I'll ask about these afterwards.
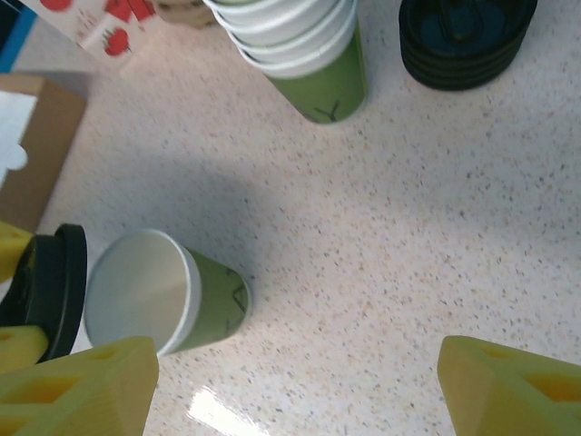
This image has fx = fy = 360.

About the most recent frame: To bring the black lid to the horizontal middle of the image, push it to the left.
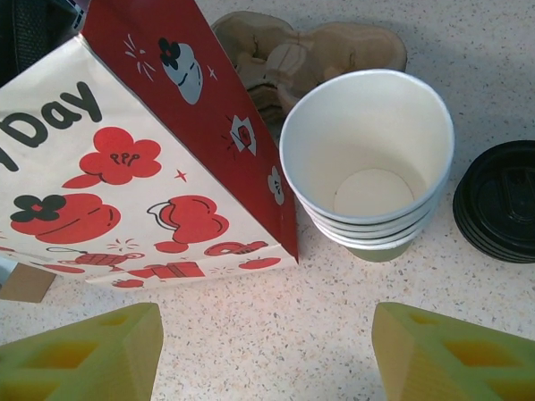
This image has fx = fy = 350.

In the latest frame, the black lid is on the right.
